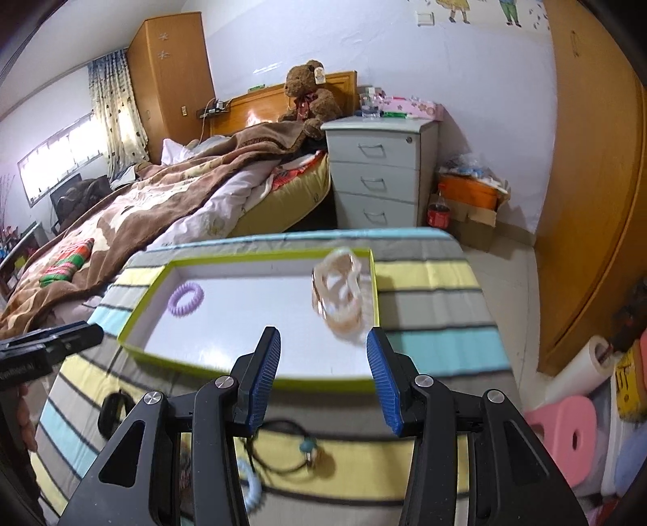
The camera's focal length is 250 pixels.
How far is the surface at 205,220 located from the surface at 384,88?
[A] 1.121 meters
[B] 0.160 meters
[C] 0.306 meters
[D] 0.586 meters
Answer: A
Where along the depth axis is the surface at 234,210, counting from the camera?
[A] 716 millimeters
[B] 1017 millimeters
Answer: A
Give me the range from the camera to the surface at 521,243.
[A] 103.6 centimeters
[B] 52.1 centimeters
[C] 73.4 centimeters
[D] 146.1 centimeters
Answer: A
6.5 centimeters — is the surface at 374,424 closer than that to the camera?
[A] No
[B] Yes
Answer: A
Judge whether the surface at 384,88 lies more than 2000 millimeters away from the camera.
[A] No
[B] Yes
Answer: A
